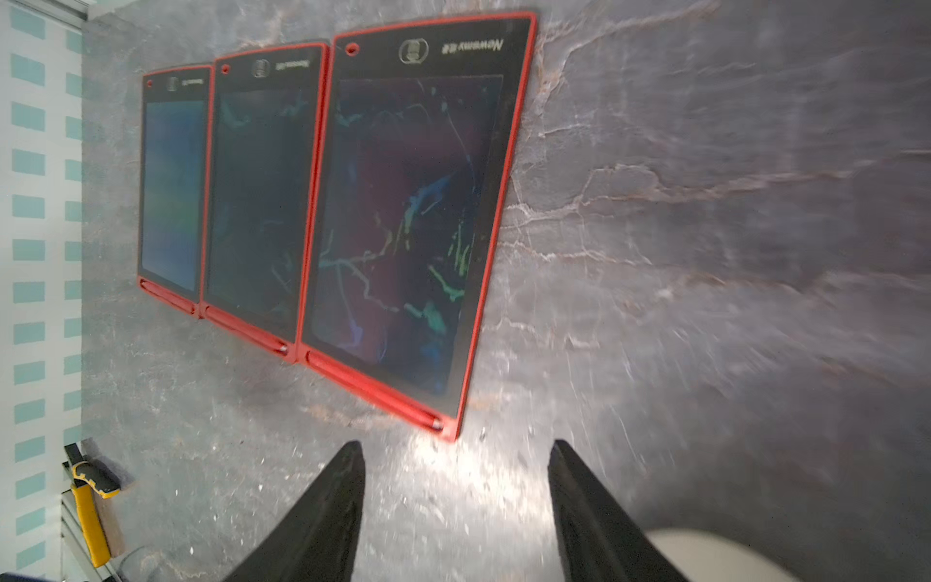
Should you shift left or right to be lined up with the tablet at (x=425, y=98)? Looks like left.
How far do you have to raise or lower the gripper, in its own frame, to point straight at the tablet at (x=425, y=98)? 9 cm up in the tool frame.
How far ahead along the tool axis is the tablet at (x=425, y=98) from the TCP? The tablet at (x=425, y=98) is 16 cm ahead.
